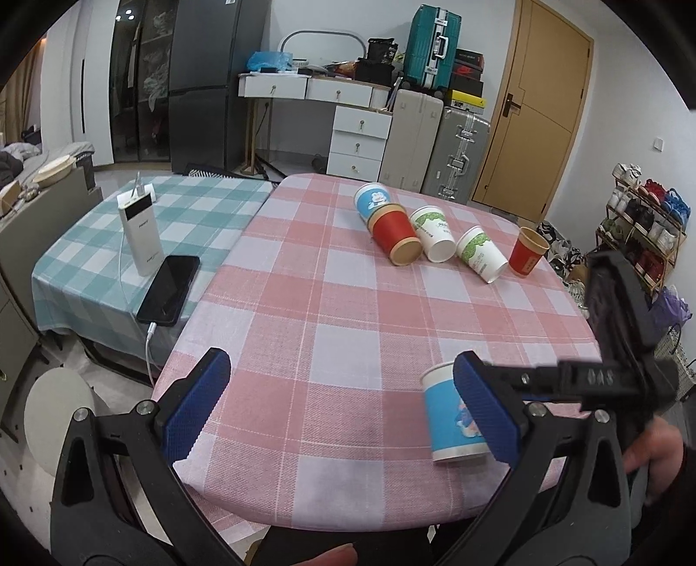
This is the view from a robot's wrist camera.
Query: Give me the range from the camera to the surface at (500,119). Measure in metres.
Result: 1.69 m
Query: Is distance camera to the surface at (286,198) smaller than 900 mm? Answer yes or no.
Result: yes
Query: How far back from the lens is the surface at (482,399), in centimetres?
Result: 8 cm
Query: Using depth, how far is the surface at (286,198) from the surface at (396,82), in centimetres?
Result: 138 cm
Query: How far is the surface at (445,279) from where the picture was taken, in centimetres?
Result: 41 cm
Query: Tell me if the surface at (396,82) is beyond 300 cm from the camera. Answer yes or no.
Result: no
